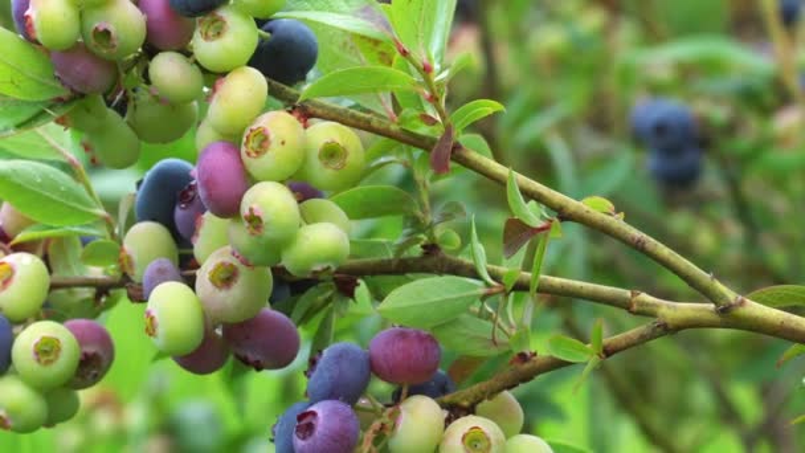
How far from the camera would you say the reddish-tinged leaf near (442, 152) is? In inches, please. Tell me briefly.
About 12.4 in from the camera.

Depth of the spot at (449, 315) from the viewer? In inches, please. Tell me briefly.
Around 12.6 in.

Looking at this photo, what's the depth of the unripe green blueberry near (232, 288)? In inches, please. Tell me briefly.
Close to 12.4 in.

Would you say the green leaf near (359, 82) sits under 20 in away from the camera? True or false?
True

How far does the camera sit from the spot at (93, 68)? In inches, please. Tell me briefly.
Close to 12.5 in.

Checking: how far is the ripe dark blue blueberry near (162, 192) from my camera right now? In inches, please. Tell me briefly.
13.5 in, roughly.

